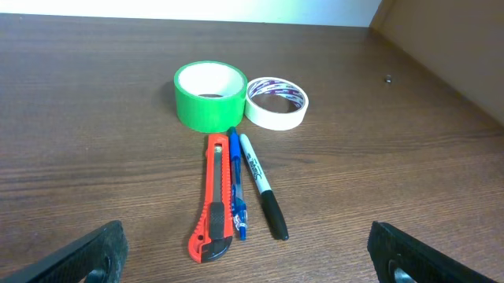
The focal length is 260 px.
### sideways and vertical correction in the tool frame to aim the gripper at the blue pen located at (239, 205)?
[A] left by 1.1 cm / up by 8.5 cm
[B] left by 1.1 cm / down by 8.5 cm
[B]

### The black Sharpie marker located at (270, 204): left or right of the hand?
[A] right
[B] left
[A]

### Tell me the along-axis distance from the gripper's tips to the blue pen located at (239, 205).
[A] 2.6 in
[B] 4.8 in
[B]

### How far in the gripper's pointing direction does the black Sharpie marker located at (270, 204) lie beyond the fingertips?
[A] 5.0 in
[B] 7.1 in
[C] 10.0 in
[A]

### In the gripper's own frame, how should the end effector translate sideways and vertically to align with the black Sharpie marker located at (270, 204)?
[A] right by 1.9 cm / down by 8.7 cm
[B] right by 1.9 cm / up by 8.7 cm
[A]

